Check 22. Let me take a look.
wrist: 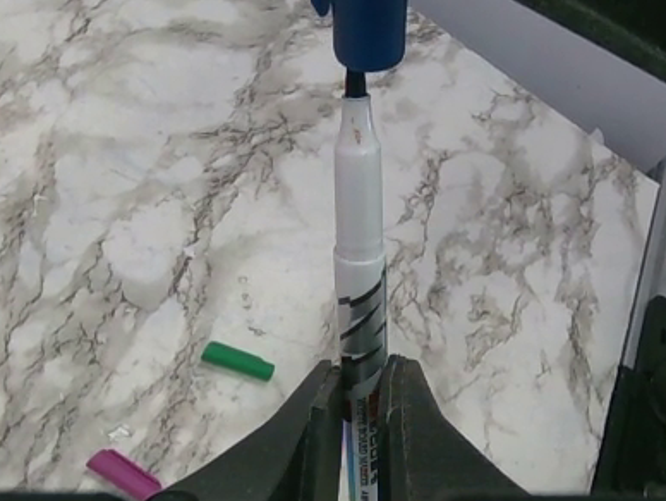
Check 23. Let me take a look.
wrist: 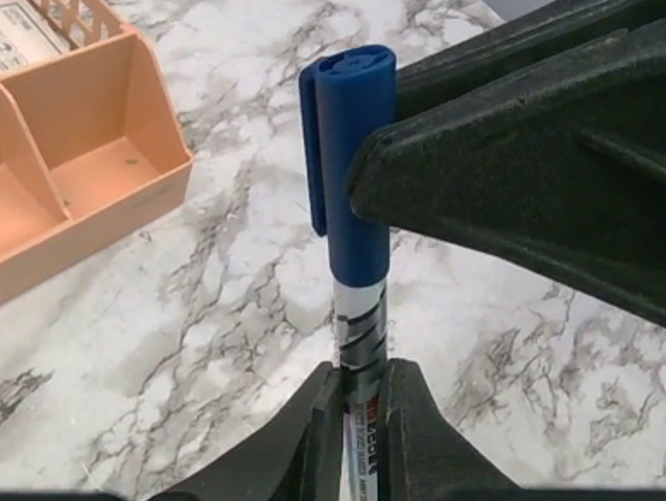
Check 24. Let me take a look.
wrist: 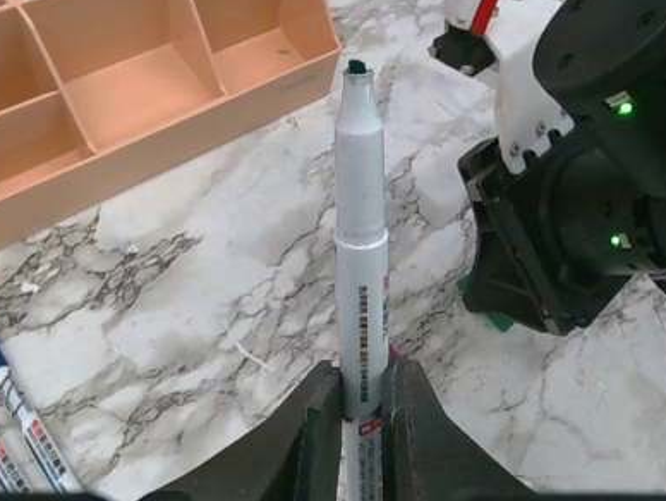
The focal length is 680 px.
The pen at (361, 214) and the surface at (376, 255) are 0.9 centimeters apart.
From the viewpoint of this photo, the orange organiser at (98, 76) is 40.0 centimeters away.
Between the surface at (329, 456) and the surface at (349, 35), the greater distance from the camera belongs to the surface at (349, 35).
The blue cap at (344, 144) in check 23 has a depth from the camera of 10.3 centimeters.
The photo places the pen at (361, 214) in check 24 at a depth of 11.5 centimeters.
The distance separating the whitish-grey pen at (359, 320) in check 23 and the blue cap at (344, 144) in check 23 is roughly 4.6 centimeters.
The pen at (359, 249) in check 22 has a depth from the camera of 12.6 centimeters.
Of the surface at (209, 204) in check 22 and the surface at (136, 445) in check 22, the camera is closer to the surface at (136, 445) in check 22.
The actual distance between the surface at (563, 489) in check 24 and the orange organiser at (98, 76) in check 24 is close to 36.0 centimeters.
